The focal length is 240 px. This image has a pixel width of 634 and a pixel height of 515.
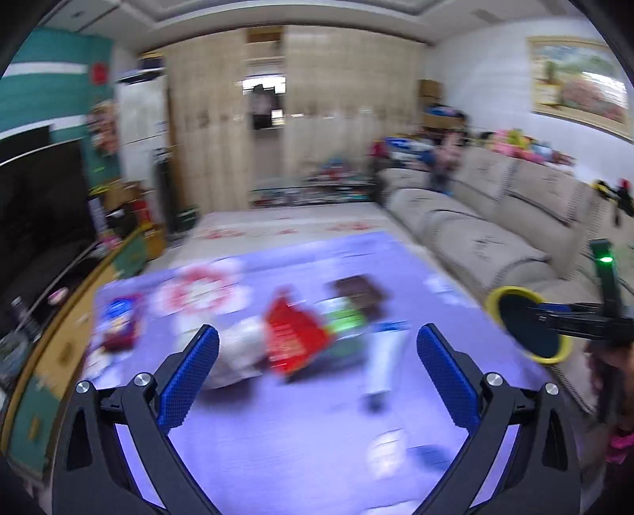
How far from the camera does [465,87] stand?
1709 millimetres

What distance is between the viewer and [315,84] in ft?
7.159

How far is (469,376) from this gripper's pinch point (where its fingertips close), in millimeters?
85

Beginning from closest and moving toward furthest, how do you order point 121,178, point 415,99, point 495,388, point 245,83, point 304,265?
point 495,388 → point 304,265 → point 121,178 → point 245,83 → point 415,99

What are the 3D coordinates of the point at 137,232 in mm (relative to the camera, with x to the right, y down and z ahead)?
(-1461, -239, 1608)

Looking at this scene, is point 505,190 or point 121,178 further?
point 121,178

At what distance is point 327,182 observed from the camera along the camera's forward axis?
2.524 meters

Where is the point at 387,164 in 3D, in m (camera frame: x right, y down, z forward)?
(0.717, -0.960, 2.191)

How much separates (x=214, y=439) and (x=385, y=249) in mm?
434

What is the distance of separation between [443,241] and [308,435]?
56.52 inches

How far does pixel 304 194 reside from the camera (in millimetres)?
2501

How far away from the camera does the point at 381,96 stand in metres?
2.282

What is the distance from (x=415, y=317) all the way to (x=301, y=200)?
2.280 meters

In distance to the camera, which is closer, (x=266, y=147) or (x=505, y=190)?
(x=505, y=190)

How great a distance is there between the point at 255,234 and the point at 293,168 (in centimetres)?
126.7

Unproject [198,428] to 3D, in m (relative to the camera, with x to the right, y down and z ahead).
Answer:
(-0.118, 0.169, 0.184)

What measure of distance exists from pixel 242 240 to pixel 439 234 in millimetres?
1390

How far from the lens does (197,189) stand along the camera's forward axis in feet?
8.291

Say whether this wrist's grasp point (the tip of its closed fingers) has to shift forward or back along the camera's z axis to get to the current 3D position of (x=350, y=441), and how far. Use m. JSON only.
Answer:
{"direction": "forward", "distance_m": 0.051}

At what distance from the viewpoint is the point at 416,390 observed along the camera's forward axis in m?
0.226

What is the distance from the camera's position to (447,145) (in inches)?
78.16

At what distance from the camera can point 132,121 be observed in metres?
1.537

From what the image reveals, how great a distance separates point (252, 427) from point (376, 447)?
12.1 cm

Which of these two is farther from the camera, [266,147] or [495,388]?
[266,147]

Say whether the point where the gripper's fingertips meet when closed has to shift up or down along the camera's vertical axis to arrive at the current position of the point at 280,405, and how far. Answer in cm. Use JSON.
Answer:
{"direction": "down", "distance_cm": 11.3}

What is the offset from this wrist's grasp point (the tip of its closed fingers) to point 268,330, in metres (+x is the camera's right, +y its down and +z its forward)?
(-0.057, 0.050, 0.156)

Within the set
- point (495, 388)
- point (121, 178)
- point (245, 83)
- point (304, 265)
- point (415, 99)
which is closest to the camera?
point (495, 388)
